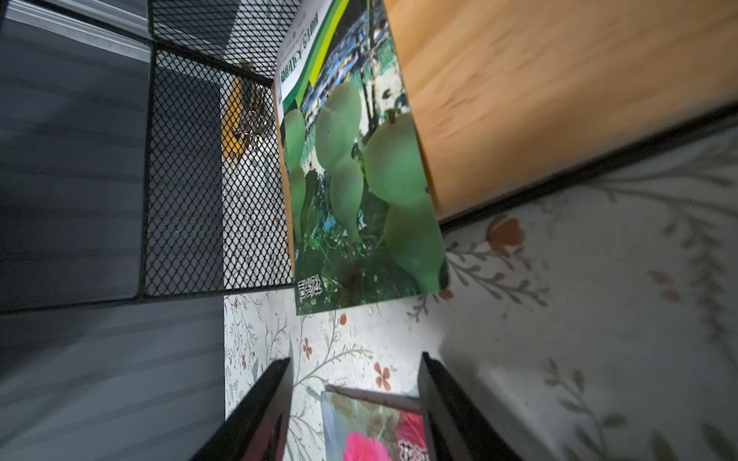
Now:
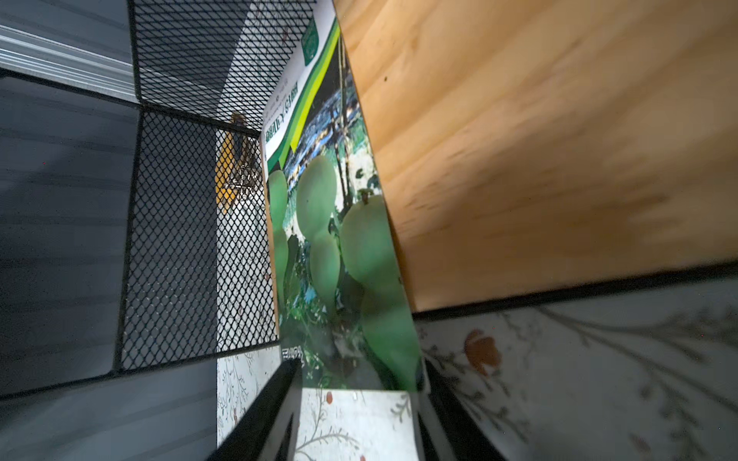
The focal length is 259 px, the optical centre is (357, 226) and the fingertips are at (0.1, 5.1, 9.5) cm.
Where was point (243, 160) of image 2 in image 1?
[253, 107]
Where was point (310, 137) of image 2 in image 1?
[332, 66]
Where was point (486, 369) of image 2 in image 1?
[508, 250]
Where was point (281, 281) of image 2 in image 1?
[297, 216]
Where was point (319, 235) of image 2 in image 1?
[340, 163]
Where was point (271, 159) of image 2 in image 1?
[286, 99]
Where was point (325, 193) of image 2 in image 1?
[349, 119]
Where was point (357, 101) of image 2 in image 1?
[385, 20]
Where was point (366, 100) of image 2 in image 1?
[397, 11]
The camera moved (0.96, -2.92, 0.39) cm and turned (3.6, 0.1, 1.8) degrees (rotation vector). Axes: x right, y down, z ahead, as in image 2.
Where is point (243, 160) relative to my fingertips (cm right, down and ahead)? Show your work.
Match in image 1: (253, 107)
Lens distortion: small, but non-square pixels can throw off triangulation
Depth by eye ≈ 29.3 cm
Right of the camera ≈ -12.9 cm
Down from the camera ≈ -7.0 cm
Offset = (right, down, depth) − fingertips = (-12.9, -7.0, 29.3) − (0.1, 5.1, 9.5) = (-13.0, -12.1, 19.8) cm
Between the fingers? no
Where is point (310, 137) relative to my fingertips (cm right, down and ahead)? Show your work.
Match in image 1: (332, 66)
Lens distortion: small
Corrected for the turn = (332, 66) rotated by (-3.6, -0.1, -1.8) degrees = (328, 88)
Disparity in y = 88 − 137 = -49 px
Pixels from centre = 88 − 226 = -138 px
Depth = (focal length × move down − pixels from centre × move ahead) / disparity = (259 × (-2.92) − (-138) × 0.39) / (-49) = (-756.28 − (-53.82)) / (-49) = -702.46 / (-49) = 14.3 cm
Right of the camera ≈ -2.6 cm
Down from the camera ≈ -4.6 cm
Offset = (right, down, depth) − fingertips = (-2.6, -4.6, 14.3) − (0.1, 5.1, 9.5) = (-2.7, -9.7, 4.8) cm
Between the fingers? no
